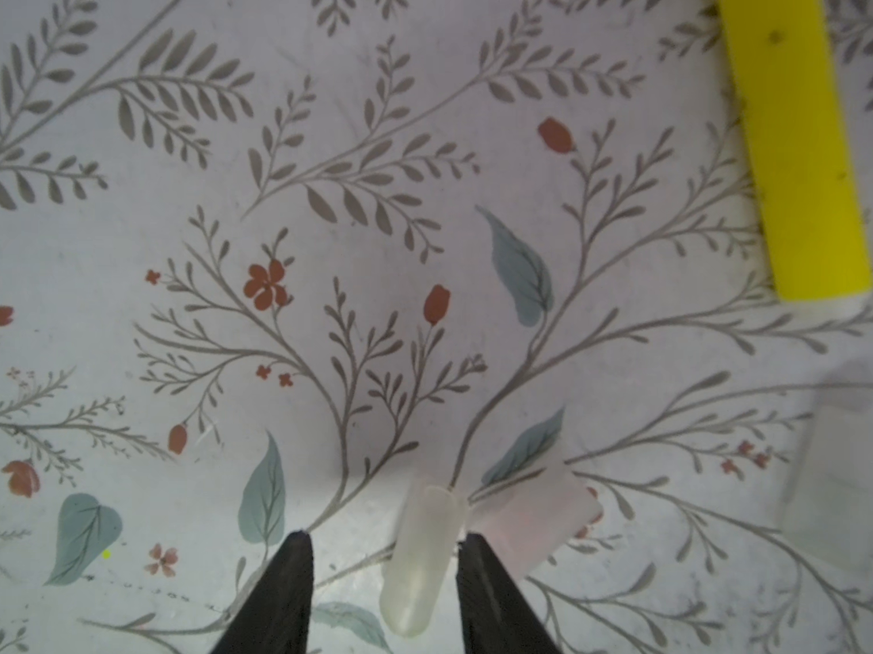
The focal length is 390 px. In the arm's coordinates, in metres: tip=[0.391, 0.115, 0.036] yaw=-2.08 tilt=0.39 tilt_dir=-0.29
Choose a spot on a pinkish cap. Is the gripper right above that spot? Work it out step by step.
Pinkish cap: at (537, 519)
Where the gripper would land: (387, 512)
Offset right in the picture ≈ 0.043 m
Offset up in the picture ≈ 0.000 m
Picture right, in the arm's axes = (cos(yaw), sin(yaw)) = (cos(-2.08), sin(-2.08)) = (-0.487, -0.873)
Picture up, in the arm's axes = (-sin(yaw), cos(yaw)) = (0.873, -0.487)
Move = offset right × picture right + offset up × picture up = 0.043 × (-0.487, -0.873) + 0.000 × (0.873, -0.487) = (-0.021, -0.038) m
Goal = tip + move = (0.391, 0.115) + (-0.021, -0.038) = (0.370, 0.077) m
Distance to move = √((-0.021)² + (-0.038)²) = 0.043 m
Lined up (within 0.02 m)? 0.043 ≥ 0.02, so no
